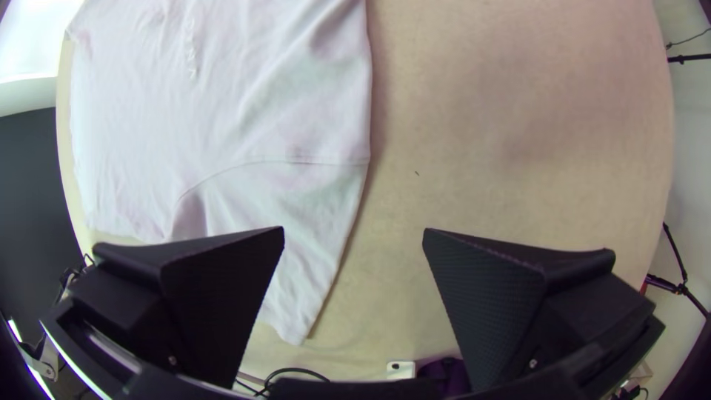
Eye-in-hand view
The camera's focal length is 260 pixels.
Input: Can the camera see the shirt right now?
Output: Yes.
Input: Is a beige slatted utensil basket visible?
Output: No.
